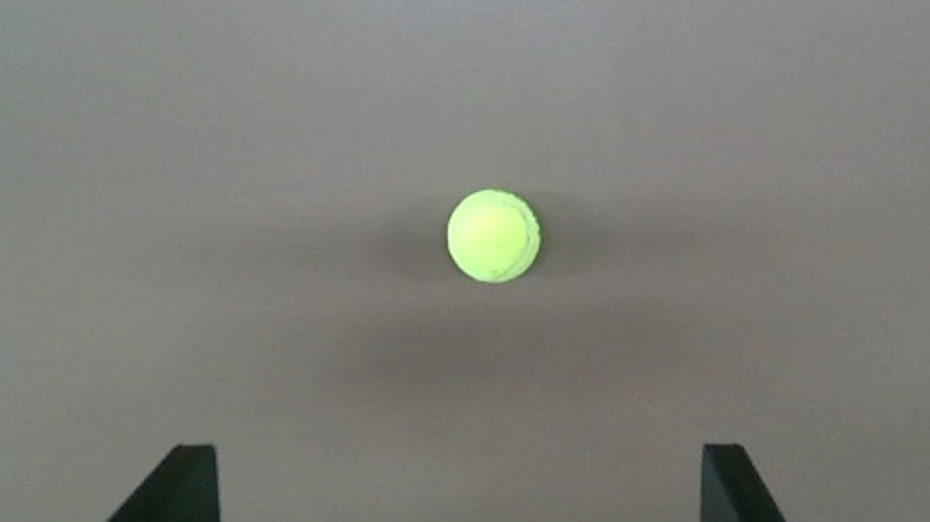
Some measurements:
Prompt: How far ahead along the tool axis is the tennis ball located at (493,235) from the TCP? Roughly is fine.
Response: Approximately 16 in.

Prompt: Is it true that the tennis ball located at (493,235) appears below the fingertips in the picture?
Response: No.

